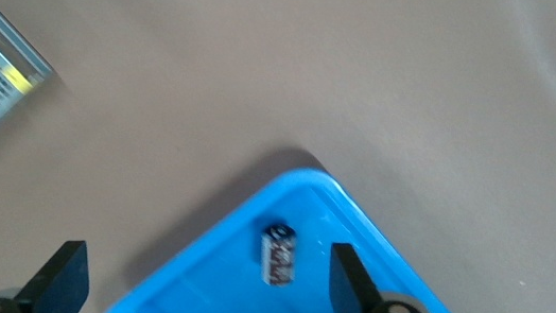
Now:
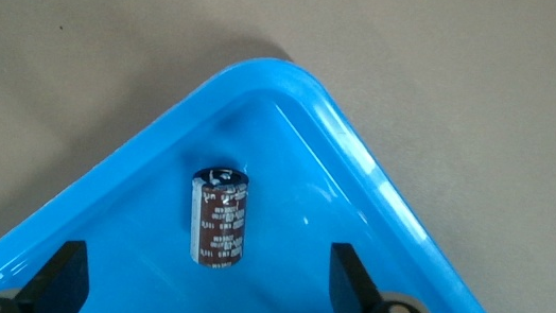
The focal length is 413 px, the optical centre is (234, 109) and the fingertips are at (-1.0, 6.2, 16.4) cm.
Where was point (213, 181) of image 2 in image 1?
[275, 236]
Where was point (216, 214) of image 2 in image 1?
[278, 255]
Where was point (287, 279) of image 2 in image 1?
[321, 291]
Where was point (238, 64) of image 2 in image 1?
[288, 171]
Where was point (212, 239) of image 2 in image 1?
[276, 269]
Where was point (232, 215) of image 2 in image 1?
[288, 256]
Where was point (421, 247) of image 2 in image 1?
[396, 262]
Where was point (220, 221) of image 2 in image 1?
[281, 259]
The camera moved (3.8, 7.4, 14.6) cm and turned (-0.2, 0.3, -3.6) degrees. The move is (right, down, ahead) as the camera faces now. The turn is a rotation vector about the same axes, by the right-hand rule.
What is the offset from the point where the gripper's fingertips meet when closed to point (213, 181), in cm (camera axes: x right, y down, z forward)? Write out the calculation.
In image 1: (275, 236)
Lens distortion: small
Without the rotation = (275, 236) rotated by (0.2, -0.3, 3.6) degrees = (265, 237)
Shift in y = 237 - 181 = 56 px
Pixels from centre = 237 - 109 = 128 px
Depth = (focal length * move down - pixels from centre * move ahead) / shift = (413 * 7.4 - 128 * 14.6) / 56 = (3056.2 - 1868.8) / 56 = 1187.4 / 56 = 21.2 cm
Right of the camera = (x - centre x) * depth / focal length = (213 - 234) * 21.2 / 413 = -1.1 cm
Down from the camera = (y - centre y) * depth / focal length = (181 - 109) * 21.2 / 413 = 3.7 cm
From the fingertips = (right, down, depth) - fingertips = (-1.1, 3.7, 21.2) - (-1.0, 6.2, 16.4) = (-0.1, -2.5, 4.8) cm
Between the fingers? no
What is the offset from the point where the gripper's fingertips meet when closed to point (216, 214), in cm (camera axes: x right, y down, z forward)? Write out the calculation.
In image 1: (278, 255)
Lens distortion: small
Without the rotation = (278, 255) rotated by (0.2, -0.3, 3.6) degrees = (267, 256)
Shift in x = 267 - 216 = 51 px
Pixels from centre = 267 - 234 = 33 px
Depth = (focal length * move right - pixels from centre * move ahead) / shift = (413 * 3.8 - 33 * 14.6) / 51 = (1569.4 - 481.8) / 51 = 1087.6 / 51 = 21.3 cm
Right of the camera = (x - centre x) * depth / focal length = (216 - 234) * 21.3 / 413 = -0.9 cm
Down from the camera = (y - centre y) * depth / focal length = (214 - 109) * 21.3 / 413 = 5.4 cm
From the fingertips = (right, down, depth) - fingertips = (-0.9, 5.4, 21.3) - (-1.0, 6.2, 16.4) = (0.1, -0.8, 4.9) cm
Between the fingers? no
